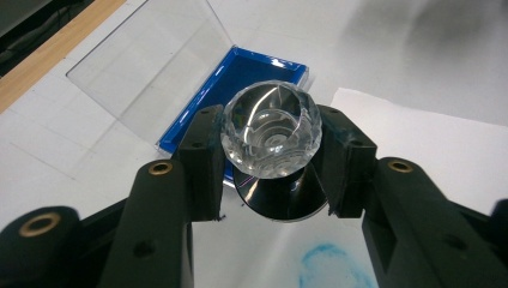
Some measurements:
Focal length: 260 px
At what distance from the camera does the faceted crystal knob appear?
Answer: around 9.6 centimeters
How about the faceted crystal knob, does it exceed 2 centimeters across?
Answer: yes
